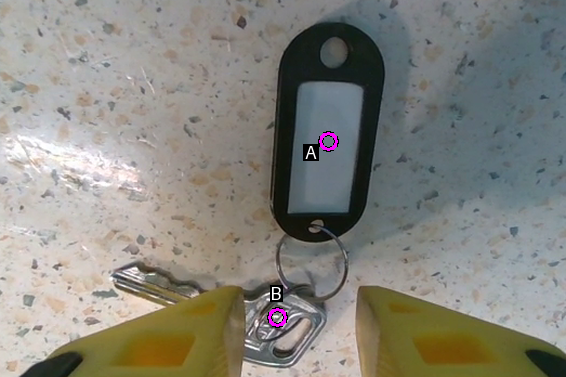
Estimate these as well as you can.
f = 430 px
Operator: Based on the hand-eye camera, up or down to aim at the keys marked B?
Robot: down
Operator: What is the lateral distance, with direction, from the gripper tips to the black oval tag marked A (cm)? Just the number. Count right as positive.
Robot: 0.6
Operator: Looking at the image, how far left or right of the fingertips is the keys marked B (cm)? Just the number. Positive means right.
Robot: -0.6
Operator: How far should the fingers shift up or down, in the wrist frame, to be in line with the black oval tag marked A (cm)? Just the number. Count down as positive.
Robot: -3.3
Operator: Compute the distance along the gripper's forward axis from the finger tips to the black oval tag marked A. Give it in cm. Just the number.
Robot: 1.7
